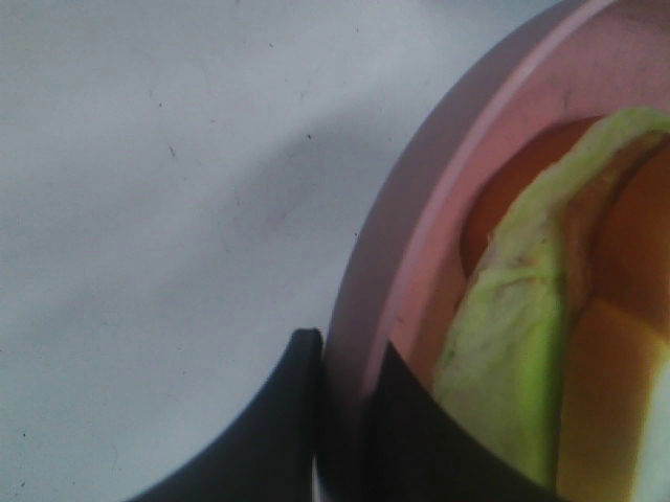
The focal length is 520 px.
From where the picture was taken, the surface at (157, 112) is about 251 mm away.
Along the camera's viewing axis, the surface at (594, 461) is 116 mm out.
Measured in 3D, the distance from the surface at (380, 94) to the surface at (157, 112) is 144 mm.
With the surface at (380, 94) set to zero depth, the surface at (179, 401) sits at -47 mm.
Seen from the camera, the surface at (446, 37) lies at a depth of 361 mm.
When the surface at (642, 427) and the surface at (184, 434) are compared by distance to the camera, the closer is the surface at (642, 427).
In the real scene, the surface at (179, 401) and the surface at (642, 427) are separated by 237 mm, point to point.
